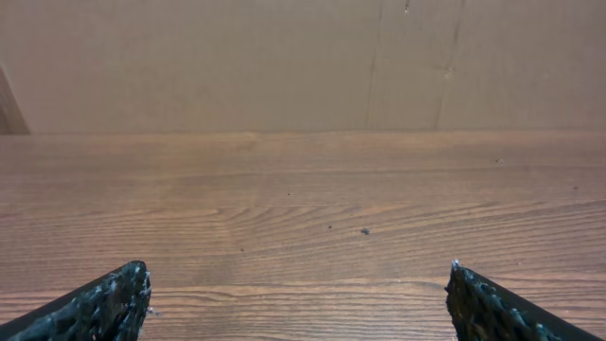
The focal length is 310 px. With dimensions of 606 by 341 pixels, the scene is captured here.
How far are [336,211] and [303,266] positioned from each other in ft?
0.337

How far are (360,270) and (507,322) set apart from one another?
253 mm

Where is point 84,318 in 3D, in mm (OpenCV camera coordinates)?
(-48, 32, 67)

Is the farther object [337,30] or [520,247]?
[337,30]

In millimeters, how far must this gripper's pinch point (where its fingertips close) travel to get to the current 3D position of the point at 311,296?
209

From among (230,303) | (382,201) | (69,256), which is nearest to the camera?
(230,303)

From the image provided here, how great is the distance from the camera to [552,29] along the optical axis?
0.558 m

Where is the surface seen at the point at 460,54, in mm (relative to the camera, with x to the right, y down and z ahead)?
(293, -218, 572)

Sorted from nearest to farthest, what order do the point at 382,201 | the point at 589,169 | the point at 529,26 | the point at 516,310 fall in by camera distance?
the point at 516,310 → the point at 382,201 → the point at 589,169 → the point at 529,26

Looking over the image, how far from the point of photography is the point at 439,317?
26.9cm

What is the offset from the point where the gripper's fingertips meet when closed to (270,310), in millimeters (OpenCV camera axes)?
(-29, 90, 179)

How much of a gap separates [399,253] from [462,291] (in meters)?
0.259

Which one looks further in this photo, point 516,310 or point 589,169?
point 589,169

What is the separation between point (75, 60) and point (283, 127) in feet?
1.292

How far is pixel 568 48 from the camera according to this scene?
57.4 centimetres

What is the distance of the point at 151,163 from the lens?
505mm

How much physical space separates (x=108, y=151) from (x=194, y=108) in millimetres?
170

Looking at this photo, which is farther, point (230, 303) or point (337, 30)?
point (337, 30)

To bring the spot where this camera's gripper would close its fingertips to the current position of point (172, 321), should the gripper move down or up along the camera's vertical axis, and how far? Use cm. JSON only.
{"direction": "down", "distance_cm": 9.6}

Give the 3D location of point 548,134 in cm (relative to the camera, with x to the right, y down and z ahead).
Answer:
(50.0, -7.6, 62.2)

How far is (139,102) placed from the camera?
0.589 m

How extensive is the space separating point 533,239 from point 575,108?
0.456 meters

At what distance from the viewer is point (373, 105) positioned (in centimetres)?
61.1

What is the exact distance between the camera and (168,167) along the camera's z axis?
1.627ft

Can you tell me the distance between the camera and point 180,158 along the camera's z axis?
52.2cm

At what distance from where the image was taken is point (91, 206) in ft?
1.319

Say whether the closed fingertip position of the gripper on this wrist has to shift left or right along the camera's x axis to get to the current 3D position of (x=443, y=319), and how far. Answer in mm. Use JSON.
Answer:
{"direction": "right", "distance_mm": 123}
